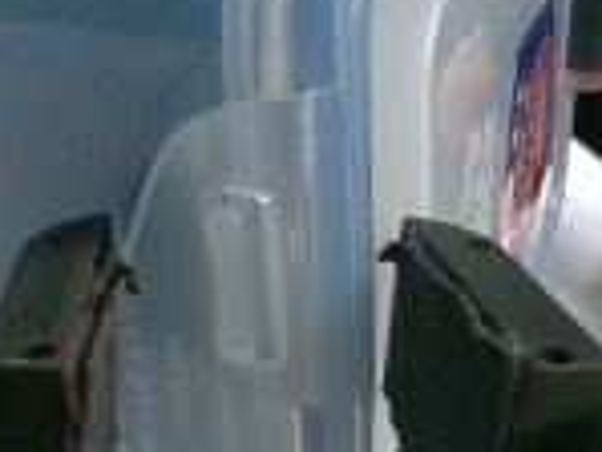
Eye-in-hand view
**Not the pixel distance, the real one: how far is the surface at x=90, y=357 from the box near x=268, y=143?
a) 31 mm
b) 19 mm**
a) 31 mm

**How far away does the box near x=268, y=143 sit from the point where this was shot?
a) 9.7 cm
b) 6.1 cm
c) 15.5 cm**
a) 9.7 cm

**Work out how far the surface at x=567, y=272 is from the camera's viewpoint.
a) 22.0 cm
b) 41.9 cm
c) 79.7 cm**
b) 41.9 cm

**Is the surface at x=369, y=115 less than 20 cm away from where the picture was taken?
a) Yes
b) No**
a) Yes

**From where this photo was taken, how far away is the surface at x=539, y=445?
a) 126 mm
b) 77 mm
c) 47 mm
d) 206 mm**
b) 77 mm

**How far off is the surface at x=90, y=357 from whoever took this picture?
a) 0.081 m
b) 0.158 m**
a) 0.081 m

